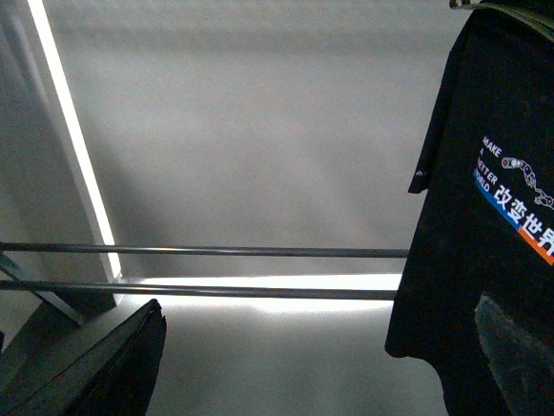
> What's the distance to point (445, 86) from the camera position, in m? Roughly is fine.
0.63 m.
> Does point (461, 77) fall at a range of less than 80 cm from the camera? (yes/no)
Yes.
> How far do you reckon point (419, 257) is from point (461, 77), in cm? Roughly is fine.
34 cm.
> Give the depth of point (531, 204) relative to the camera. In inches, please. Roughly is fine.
20 in.
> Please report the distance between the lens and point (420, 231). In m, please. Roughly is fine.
0.74 m.
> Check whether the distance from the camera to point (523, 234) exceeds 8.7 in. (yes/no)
Yes.
